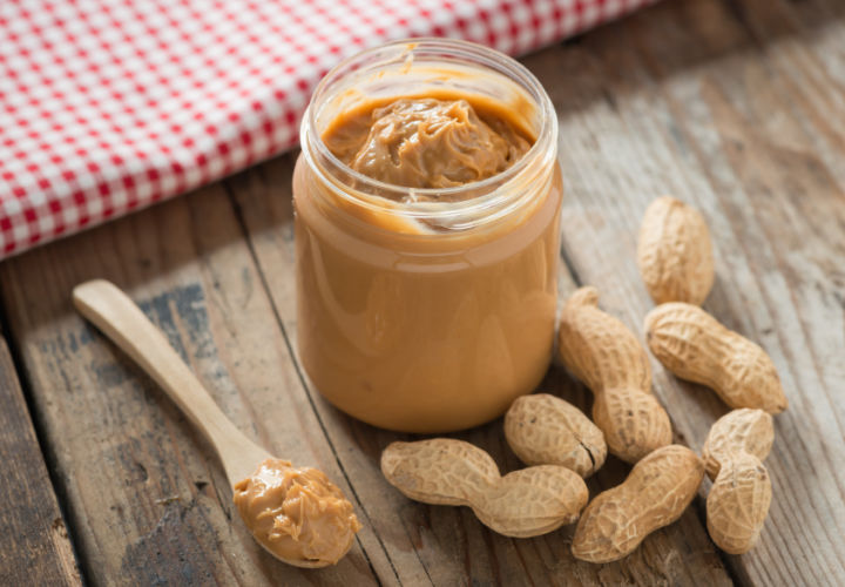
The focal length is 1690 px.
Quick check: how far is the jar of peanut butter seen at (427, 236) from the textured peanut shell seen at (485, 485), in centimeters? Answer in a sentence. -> Measured point to point, the jar of peanut butter seen at (427, 236) and the textured peanut shell seen at (485, 485) are 6.2 centimeters apart.
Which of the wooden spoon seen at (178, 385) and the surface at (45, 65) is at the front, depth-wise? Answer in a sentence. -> In the depth comparison of the wooden spoon seen at (178, 385) and the surface at (45, 65), the closer one is the wooden spoon seen at (178, 385).
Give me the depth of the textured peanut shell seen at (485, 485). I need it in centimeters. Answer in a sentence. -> The camera sees the textured peanut shell seen at (485, 485) at a depth of 39.4 centimeters.
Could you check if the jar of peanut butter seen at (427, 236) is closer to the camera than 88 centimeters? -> yes
